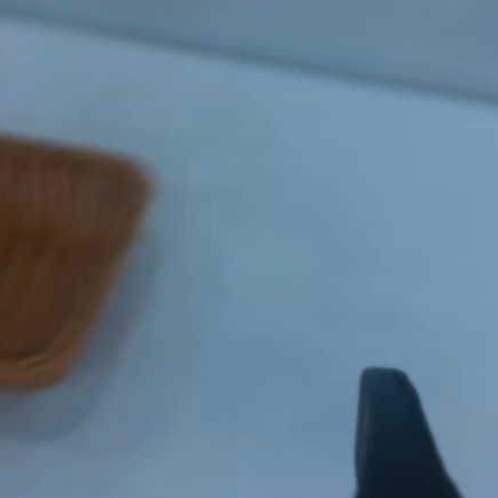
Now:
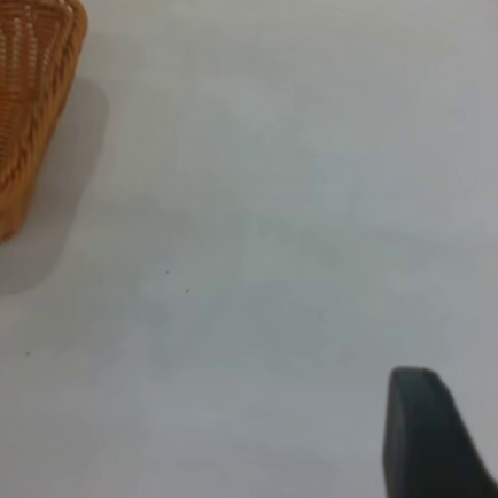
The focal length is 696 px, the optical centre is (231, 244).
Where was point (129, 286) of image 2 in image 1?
[166, 438]
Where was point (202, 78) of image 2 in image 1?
[248, 234]
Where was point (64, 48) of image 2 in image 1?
[128, 214]
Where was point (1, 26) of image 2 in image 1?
[73, 186]
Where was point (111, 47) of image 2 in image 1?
[168, 200]
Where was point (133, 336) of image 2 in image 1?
[167, 491]
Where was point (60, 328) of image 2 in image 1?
[99, 477]
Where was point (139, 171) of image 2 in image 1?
[184, 322]
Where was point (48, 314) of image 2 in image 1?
[89, 462]
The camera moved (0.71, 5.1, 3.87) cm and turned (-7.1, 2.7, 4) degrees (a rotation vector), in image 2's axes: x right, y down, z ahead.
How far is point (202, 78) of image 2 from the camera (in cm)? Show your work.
In image 1: (248, 234)
Lens distortion: small
Without the rotation = (248, 234) rotated by (7.1, -2.7, -4) degrees = (211, 147)
Shift in y = 147 - 78 = 69 px
Pixels from centre = 147 - 244 = -97 px
Depth = (focal length × move down - pixels from centre × move ahead) / shift = (696 × 5.1 - (-97) × 3.87) / 69 = (3549.6 - (-375.39)) / 69 = 3924.99 / 69 = 56.9 cm
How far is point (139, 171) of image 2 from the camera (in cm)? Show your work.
In image 1: (184, 322)
Lens distortion: small
Without the rotation = (184, 322) rotated by (7.1, -2.7, -4) degrees = (154, 240)
Shift in y = 240 - 171 = 69 px
Pixels from centre = 240 - 244 = -4 px
Depth = (focal length × move down - pixels from centre × move ahead) / shift = (696 × 5.1 - (-4) × 3.87) / 69 = (3549.6 - (-15.48)) / 69 = 3565.08 / 69 = 51.7 cm
